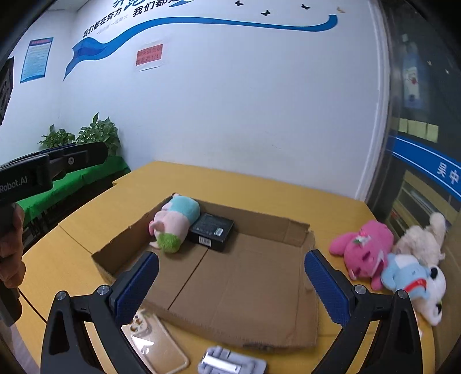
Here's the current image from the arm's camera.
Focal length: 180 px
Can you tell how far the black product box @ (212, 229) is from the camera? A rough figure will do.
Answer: 49 centimetres
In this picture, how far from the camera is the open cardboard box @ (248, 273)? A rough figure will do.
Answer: 42 centimetres
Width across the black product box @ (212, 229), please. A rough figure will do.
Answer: 11 centimetres
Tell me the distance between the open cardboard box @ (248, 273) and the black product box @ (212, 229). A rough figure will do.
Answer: 16 centimetres
